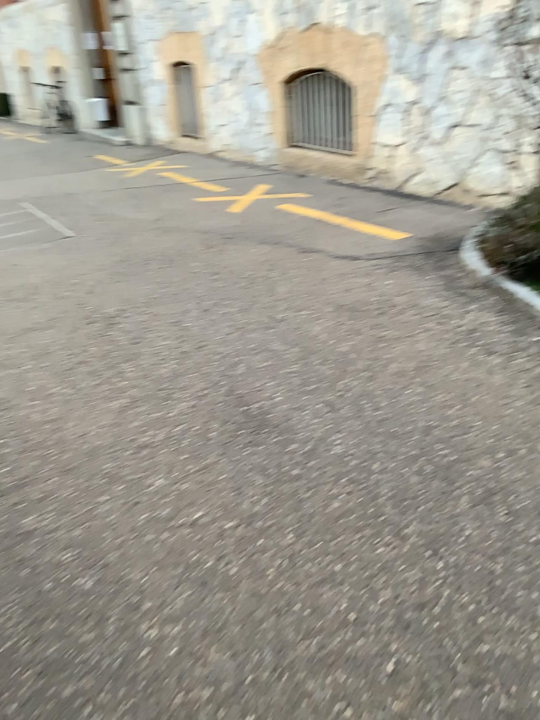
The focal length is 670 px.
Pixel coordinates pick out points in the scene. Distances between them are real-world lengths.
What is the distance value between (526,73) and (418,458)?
2.55 metres

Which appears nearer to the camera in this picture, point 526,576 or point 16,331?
point 526,576

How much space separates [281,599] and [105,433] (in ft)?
3.90

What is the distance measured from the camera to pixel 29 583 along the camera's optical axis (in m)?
1.94

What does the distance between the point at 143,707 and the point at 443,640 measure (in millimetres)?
714

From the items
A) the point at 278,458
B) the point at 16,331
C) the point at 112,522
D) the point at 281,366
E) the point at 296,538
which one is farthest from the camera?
the point at 16,331

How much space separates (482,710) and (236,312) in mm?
2617

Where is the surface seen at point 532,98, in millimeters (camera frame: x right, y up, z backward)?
(1425, 1416, -3663)

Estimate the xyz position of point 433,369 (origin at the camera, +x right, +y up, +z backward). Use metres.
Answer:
(0.70, -0.04, -2.86)

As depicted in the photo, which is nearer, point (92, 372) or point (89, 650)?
point (89, 650)

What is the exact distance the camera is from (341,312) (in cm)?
358

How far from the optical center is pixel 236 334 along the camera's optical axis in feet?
11.4

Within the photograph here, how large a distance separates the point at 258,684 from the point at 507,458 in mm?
1146

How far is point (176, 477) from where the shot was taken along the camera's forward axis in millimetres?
2351

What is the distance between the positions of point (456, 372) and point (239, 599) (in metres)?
1.45

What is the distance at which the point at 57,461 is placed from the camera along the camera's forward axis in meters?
2.53

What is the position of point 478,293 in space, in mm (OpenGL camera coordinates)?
(1112, 356, -3601)

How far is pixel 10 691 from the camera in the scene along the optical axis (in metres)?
1.61

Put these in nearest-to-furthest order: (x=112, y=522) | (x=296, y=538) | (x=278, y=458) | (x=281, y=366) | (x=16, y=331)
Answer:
(x=296, y=538) < (x=112, y=522) < (x=278, y=458) < (x=281, y=366) < (x=16, y=331)

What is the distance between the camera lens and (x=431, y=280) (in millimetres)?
3881

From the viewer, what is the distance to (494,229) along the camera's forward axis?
12.2 feet

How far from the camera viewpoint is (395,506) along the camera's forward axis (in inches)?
81.9

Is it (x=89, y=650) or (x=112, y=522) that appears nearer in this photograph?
(x=89, y=650)
